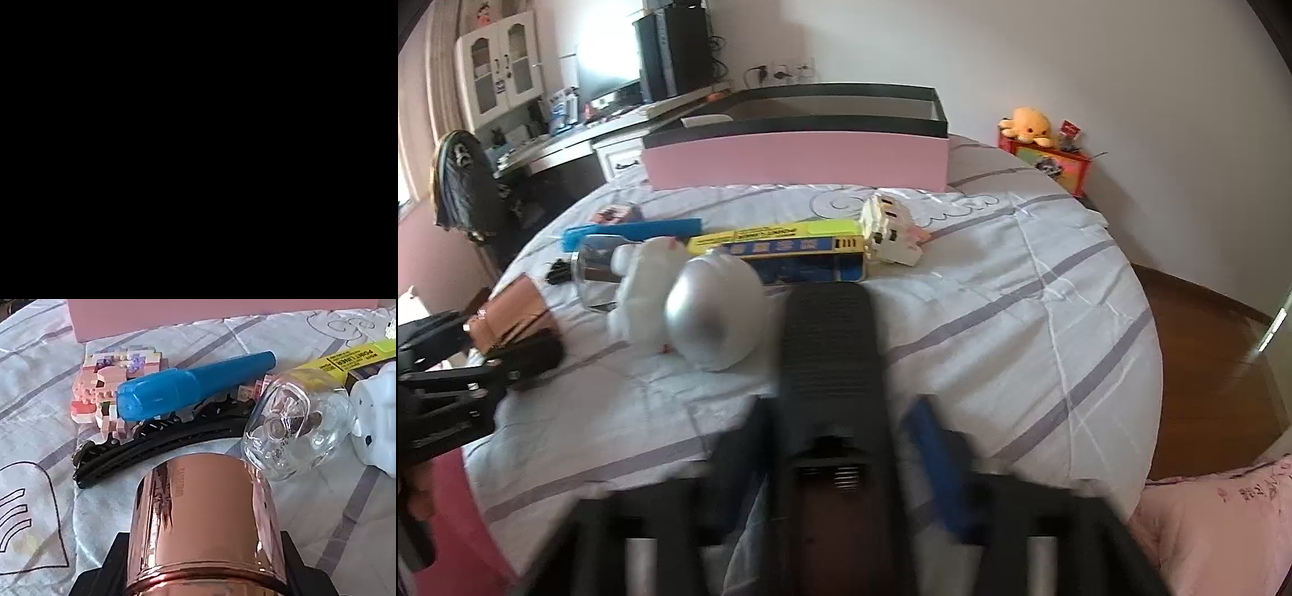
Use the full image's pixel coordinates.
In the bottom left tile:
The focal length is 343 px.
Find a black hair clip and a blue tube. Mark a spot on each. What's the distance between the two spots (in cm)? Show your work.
Black hair clip: pixel (151, 444), depth ≈ 14.7 cm
Blue tube: pixel (190, 383), depth ≈ 14.4 cm
Gap in the image plane ≈ 3.1 cm
Depth gap = 14.7 - 14.4 = 0.3 cm
Straight-line distance = √(gap in the image plane² + depth gap²) = √(3.1² + 0.3²) = 3.1 cm
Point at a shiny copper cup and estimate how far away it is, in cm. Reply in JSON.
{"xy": [207, 544], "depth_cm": 7.7}
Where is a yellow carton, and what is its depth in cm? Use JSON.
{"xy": [368, 360], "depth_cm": 18.8}
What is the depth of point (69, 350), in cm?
23.1
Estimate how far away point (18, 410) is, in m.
0.181
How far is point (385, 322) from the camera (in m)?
0.258
